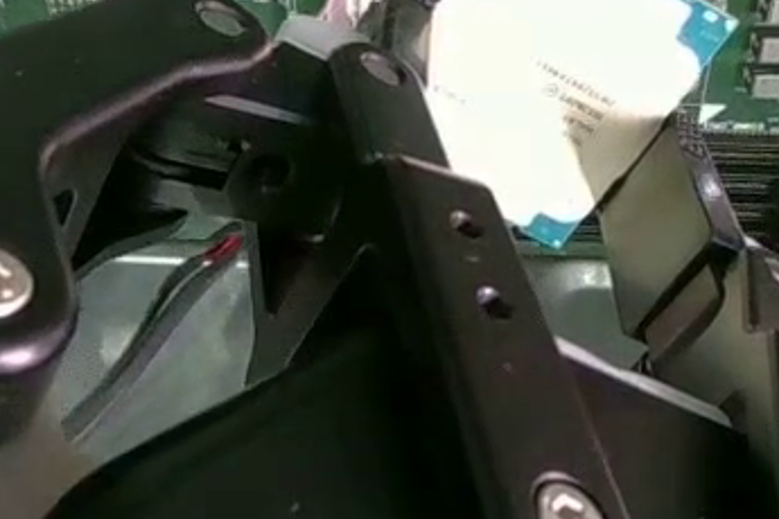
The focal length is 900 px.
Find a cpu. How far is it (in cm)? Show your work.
Pixel: (561, 64)
Edges: (434, 9), (651, 139)
Apparent span = √((651 − 434)² + (139 − 9)²) = 253 px
Real span ≈ 4.4 cm
Depth = focal length × real span / apparent span = 900 × 4.4 / 253 = 15.7 cm
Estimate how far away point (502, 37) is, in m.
0.144
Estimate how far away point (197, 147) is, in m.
0.105
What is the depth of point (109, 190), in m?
0.104
